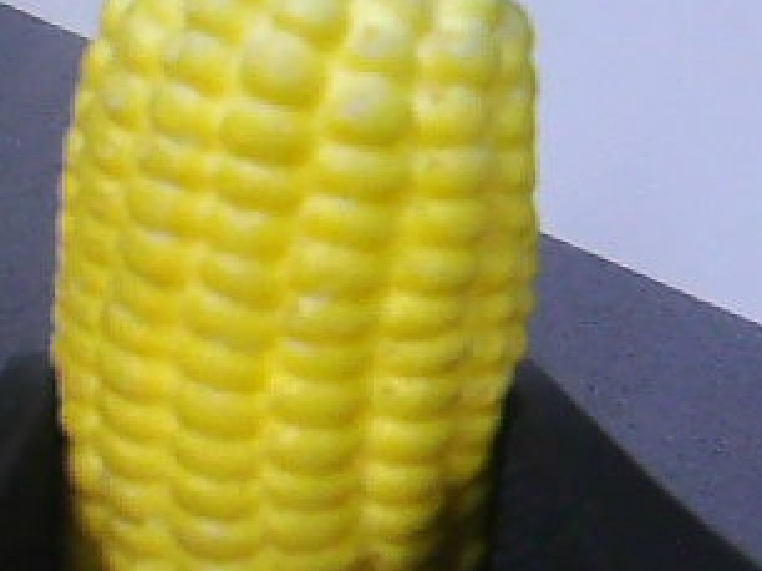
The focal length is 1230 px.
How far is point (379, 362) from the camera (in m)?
0.093
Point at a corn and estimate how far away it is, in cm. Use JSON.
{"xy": [297, 233], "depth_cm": 9.0}
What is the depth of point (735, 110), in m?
0.793
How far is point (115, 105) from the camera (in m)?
0.095
